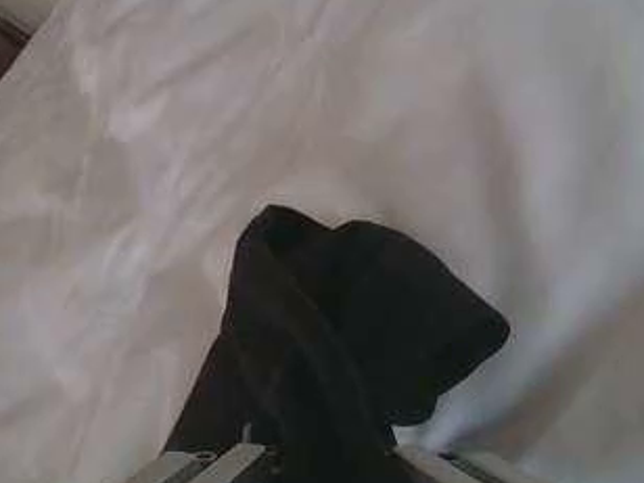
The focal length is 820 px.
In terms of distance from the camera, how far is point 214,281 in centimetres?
37.7

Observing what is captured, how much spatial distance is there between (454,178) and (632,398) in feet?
0.321

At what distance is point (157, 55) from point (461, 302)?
42.7 centimetres

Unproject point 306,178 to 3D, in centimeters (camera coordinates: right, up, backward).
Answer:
(-0.7, 2.6, -34.0)

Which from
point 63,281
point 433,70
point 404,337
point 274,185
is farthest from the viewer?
point 63,281

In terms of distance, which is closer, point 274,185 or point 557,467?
point 557,467

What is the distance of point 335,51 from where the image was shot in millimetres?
374

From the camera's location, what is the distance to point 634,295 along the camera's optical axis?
0.647 ft

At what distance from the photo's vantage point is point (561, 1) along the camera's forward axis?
0.848ft

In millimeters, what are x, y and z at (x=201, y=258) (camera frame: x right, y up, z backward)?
(-59, -8, -398)

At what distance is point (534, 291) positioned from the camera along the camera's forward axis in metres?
0.220

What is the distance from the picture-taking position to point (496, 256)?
236 mm

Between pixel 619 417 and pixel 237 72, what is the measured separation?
330 mm

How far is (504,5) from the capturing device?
28.0cm

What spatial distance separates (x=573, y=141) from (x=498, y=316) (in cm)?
5.5

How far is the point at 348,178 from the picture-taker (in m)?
0.313
